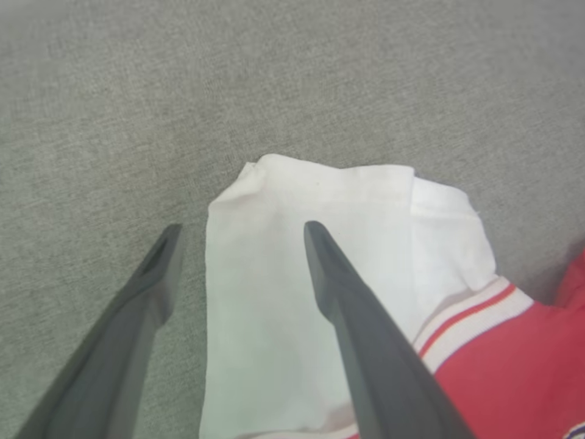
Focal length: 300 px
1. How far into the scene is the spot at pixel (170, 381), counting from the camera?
About 13 cm from the camera.
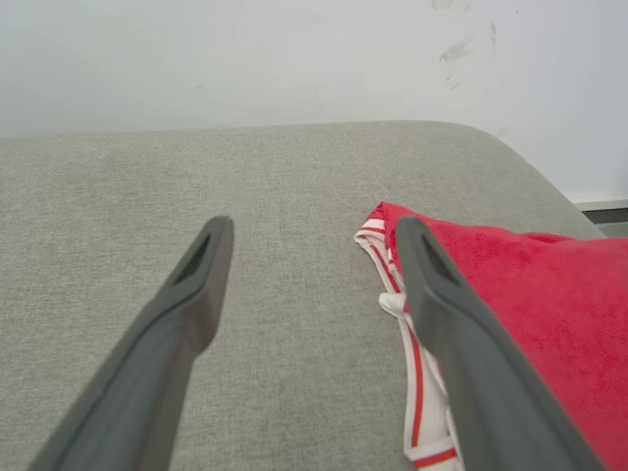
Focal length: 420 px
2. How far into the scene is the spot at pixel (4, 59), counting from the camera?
About 50 cm from the camera.
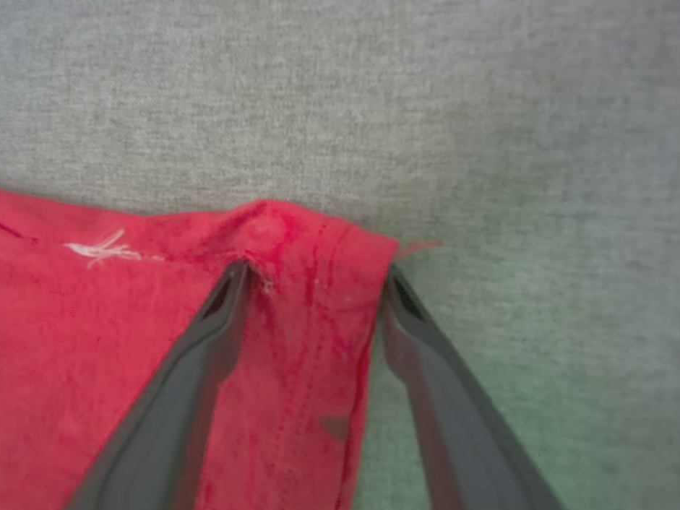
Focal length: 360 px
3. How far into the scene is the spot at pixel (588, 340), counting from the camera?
About 9 cm from the camera.
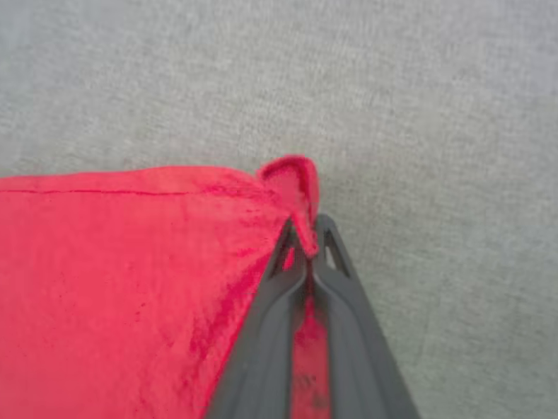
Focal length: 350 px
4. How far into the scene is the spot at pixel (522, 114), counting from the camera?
About 16 cm from the camera.
